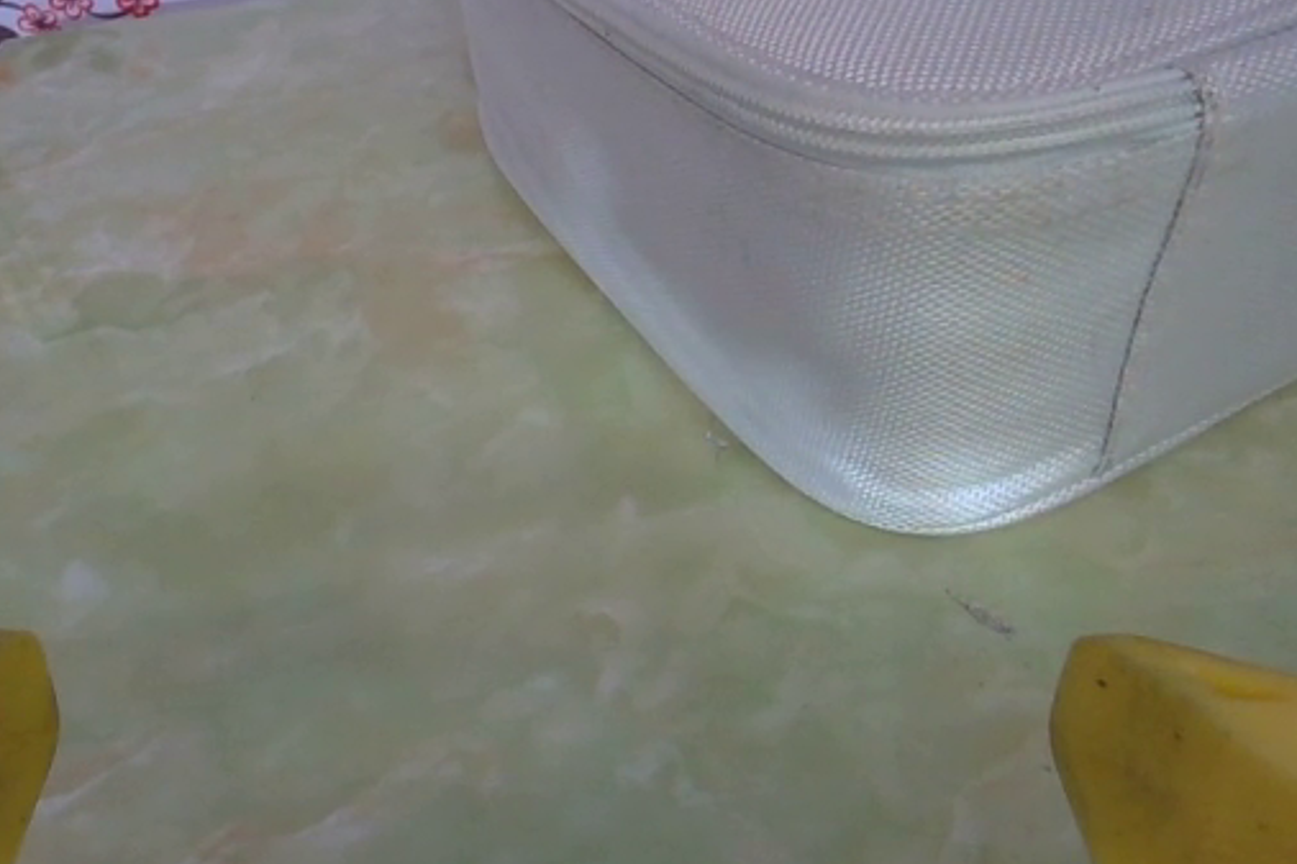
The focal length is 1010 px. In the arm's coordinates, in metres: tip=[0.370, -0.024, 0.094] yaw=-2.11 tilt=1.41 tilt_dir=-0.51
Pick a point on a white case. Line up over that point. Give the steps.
White case: at (924, 129)
Where the gripper would land: below the picture
Error right in the picture: about 0.053 m
Error up in the picture: about 0.070 m
Picture right, in the arm's axes = (cos(yaw), sin(yaw)) = (cos(-2.11), sin(-2.11)) = (-0.513, -0.858)
Picture up, in the arm's axes = (-sin(yaw), cos(yaw)) = (0.858, -0.513)
Move = error right * picture right + error up * picture up = 0.053 * (-0.513, -0.858) + 0.070 * (0.858, -0.513) = (0.033, -0.081) m
Target = tip + move = (0.370, -0.024) + (0.033, -0.081) = (0.403, -0.105) m
Length of the move = sqrt(0.033^2 + (-0.081)^2) = 0.087 m
Already lined up (within 0.02 m)? 0.087 >= 0.02, so no
